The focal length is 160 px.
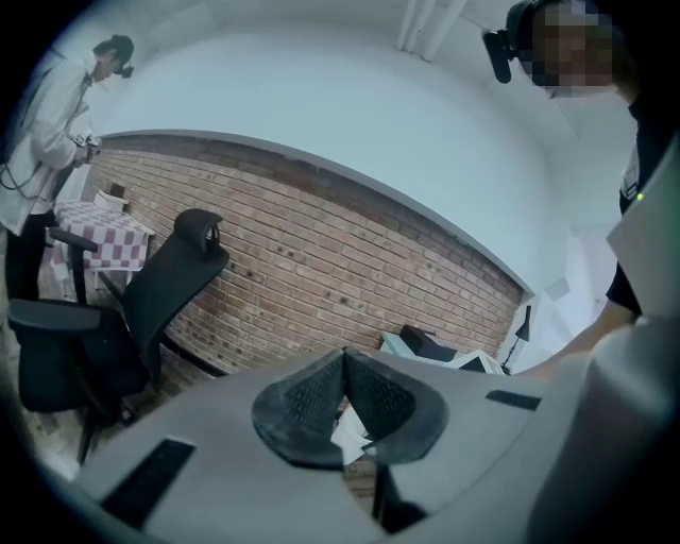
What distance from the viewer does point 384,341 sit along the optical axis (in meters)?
0.86

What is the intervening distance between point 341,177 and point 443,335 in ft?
3.72

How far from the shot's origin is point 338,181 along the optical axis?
0.77m

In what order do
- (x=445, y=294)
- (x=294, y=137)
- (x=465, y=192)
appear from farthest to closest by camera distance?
(x=445, y=294), (x=465, y=192), (x=294, y=137)

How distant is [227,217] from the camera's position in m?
0.73

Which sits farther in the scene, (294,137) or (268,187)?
(268,187)

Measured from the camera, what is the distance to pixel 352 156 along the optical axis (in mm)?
640

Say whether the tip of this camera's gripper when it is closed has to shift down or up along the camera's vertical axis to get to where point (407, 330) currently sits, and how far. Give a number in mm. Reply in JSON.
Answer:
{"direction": "down", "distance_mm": 280}

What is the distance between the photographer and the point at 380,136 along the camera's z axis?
64.0 centimetres

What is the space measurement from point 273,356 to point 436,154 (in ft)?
4.67

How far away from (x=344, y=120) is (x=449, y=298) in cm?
115.5

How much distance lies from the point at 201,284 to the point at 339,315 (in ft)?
2.07

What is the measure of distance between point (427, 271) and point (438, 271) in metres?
0.08

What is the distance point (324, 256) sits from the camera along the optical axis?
79.7 cm

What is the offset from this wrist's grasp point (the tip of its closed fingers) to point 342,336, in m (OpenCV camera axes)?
(-0.007, 0.310, 0.731)

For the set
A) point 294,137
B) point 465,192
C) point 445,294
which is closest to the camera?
point 294,137

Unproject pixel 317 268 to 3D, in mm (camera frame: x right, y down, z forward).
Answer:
(-127, -9, 798)

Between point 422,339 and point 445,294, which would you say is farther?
point 445,294

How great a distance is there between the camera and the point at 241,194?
0.73m

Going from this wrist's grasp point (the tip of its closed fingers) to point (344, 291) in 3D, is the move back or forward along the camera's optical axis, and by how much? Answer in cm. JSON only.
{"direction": "forward", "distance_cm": 71.1}

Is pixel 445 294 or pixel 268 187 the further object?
pixel 445 294

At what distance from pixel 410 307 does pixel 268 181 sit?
1043mm

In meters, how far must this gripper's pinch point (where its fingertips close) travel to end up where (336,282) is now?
0.70

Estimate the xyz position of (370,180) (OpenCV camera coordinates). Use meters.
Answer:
(0.127, -0.412, 0.675)

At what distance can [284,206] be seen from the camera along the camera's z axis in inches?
29.82

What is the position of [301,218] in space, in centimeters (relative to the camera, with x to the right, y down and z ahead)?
(-20.7, -25.9, 77.1)

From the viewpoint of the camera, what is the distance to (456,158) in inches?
26.70
